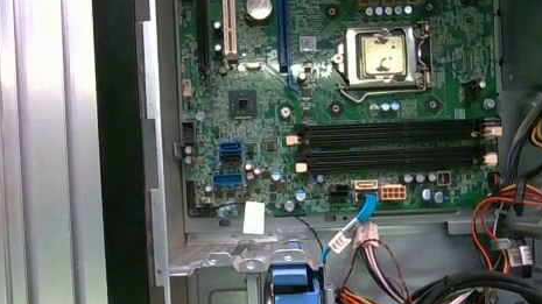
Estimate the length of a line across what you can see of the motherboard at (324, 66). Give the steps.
Physical span ≈ 24.5 cm
Edge pixels: (181, 70), (496, 63)
Span in pixels = √((496 - 181)² + (70 - 63)²) = 315 px
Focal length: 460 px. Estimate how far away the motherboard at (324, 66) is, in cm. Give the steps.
Distance from the camera = focal length · physical span / span in pixels = 460 · 24.5 / 315 = 35.8 cm
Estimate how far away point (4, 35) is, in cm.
37.7
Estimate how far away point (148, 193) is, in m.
0.209
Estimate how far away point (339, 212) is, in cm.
36.8
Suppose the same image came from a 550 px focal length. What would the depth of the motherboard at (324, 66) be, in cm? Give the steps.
Distance from the camera = focal length · physical span / span in pixels = 550 · 24.5 / 315 = 42.8 cm
